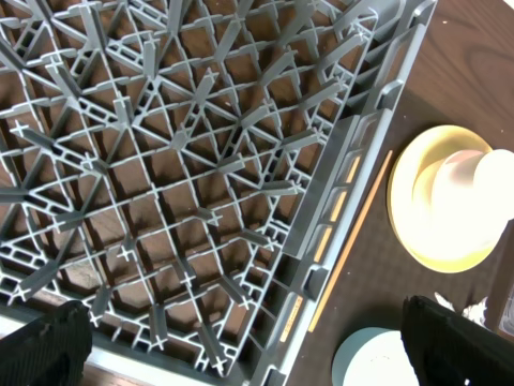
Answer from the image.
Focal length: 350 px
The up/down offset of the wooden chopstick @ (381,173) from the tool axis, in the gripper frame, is 4 in down.
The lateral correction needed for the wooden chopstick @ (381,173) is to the right.
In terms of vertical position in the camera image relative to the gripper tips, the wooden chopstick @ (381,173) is further up.
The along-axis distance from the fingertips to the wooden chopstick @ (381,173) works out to 13 in.
